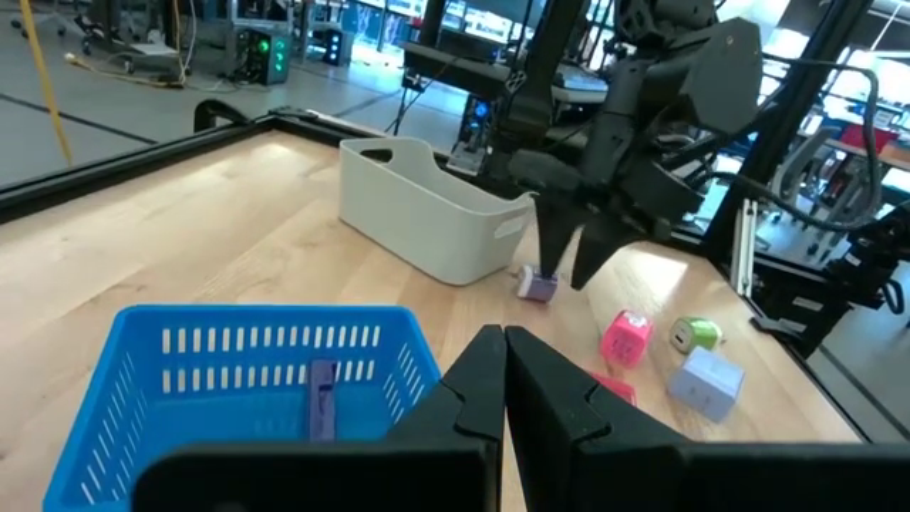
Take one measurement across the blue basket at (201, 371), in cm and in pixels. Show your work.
Actual size ≈ 16.1 cm
Edges: (75, 424), (416, 326)
Size in pixels = √((416 − 75)² + (424 − 326)²) = 355 px
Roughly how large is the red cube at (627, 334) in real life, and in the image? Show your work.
Actual size ≈ 4.6 cm
Edges: (616, 362), (636, 313)
Size in pixels = √((636 − 616)² + (362 − 313)²) = 53 px
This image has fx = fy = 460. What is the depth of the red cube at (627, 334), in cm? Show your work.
Distance from the camera = focal length × actual size ÷ size in pixels = 460 × 4.6 ÷ 53 = 39.9 cm
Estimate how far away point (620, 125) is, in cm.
39.0
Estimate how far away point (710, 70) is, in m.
0.318
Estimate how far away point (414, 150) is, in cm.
59.1
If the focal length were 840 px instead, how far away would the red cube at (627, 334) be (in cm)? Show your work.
Distance from the camera = focal length × actual size ÷ size in pixels = 840 × 4.6 ÷ 53 = 72.9 cm
